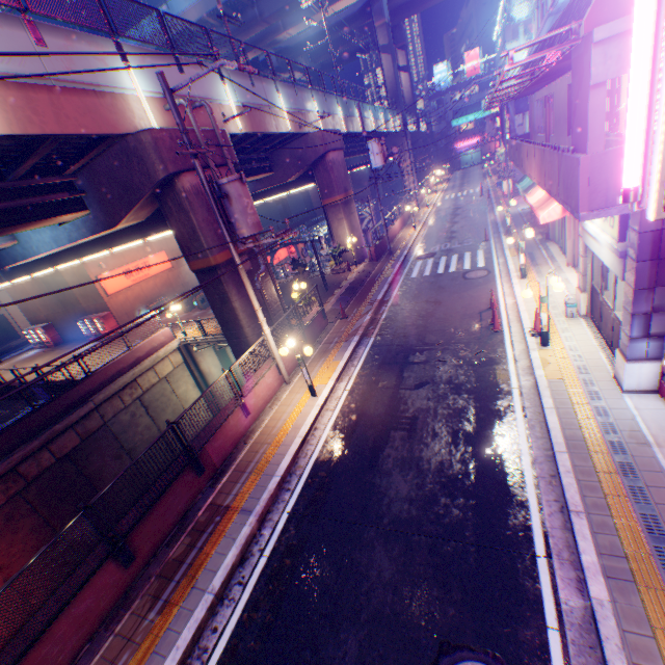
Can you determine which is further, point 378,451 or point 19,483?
point 19,483

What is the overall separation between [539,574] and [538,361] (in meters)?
5.96

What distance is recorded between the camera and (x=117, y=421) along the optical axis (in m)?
17.3

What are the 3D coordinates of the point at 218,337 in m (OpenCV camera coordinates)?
(-6.74, 0.28, 19.69)

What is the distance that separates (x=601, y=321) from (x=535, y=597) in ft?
26.0

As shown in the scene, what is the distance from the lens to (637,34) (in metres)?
1.74

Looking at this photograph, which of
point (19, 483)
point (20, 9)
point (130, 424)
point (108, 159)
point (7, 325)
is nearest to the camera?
point (20, 9)

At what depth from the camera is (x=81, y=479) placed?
15656mm

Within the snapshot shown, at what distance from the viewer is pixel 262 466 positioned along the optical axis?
9.18m

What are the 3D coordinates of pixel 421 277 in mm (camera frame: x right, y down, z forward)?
(5219, -3204, 19531)

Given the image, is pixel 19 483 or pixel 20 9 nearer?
pixel 20 9

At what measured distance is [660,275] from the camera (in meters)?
6.59

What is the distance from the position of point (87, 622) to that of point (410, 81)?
71.7 m

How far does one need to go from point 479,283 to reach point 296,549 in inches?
561

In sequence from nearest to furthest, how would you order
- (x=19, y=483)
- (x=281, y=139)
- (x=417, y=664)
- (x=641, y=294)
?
(x=417, y=664), (x=641, y=294), (x=19, y=483), (x=281, y=139)

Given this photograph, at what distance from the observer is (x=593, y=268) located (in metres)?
10.2

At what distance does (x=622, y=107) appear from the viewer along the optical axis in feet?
29.7

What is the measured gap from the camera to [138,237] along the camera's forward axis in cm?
1411

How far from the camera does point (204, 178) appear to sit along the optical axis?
948 cm

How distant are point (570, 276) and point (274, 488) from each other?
14.1 metres

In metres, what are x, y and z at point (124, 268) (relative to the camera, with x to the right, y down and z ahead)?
(-16.59, -5.09, 26.48)

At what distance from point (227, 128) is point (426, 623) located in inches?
685

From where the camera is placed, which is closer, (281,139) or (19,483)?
(19,483)
